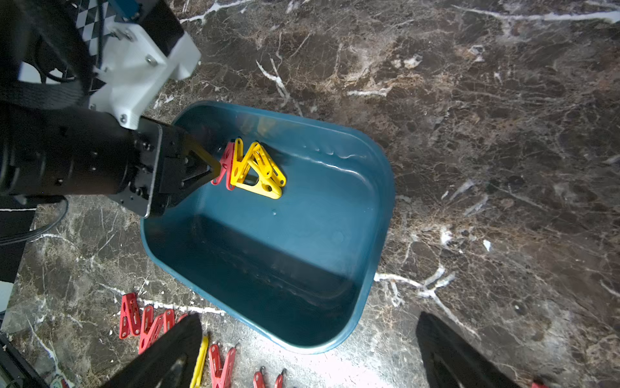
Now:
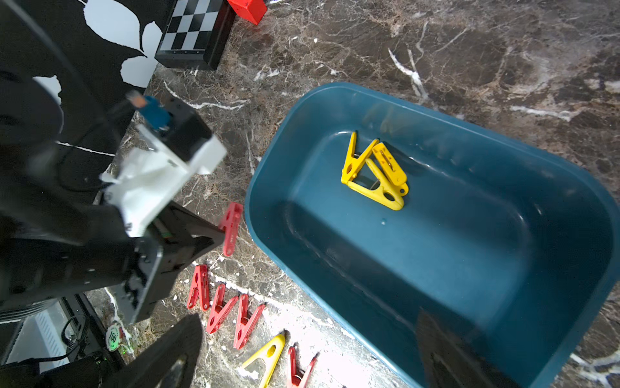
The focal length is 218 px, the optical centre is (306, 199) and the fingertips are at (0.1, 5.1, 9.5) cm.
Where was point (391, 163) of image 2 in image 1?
[263, 160]
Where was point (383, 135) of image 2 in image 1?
[259, 137]
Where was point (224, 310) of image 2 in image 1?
[152, 329]
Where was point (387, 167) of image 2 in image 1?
[261, 164]
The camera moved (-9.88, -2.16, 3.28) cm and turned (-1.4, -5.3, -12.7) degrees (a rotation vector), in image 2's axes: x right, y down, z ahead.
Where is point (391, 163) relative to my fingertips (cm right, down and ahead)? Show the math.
In image 1: (263, 160)
Lens distortion: small
Corrected for the turn = (263, 160) rotated by (1.4, 5.3, 12.7) degrees = (293, 149)
Disparity in x = 293 − 391 = -98 px
Pixels from centre = 293 − 306 = -13 px
Depth = (focal length × move right − pixels from centre × move ahead) ÷ disparity = (218 × (-9.88) − (-13) × 3.28) ÷ (-98) = (-2153.84 − (-42.64)) ÷ (-98) = -2111.2 ÷ (-98) = 21.5 cm
Right of the camera ≈ 8.3 cm
Down from the camera ≈ -3.3 cm
From the fingertips = (right, down, depth) − fingertips = (8.3, -3.3, 21.5) − (0.1, 5.1, 9.5) = (8.2, -8.4, 12.0) cm
Between the fingers? no
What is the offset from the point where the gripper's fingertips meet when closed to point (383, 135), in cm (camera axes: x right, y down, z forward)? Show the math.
In image 1: (259, 137)
Lens distortion: small
Corrected for the turn = (259, 137) rotated by (1.4, 5.3, 12.7) degrees = (295, 125)
Disparity in x = 295 − 383 = -88 px
Pixels from centre = 295 − 306 = -11 px
Depth = (focal length × move right − pixels from centre × move ahead) ÷ disparity = (218 × (-9.88) − (-11) × 3.28) ÷ (-88) = (-2153.84 − (-36.08)) ÷ (-88) = -2117.76 ÷ (-88) = 24.1 cm
Right of the camera ≈ 8.5 cm
Down from the camera ≈ -6.6 cm
From the fingertips = (right, down, depth) − fingertips = (8.5, -6.6, 24.1) − (0.1, 5.1, 9.5) = (8.4, -11.7, 14.6) cm
Between the fingers? no
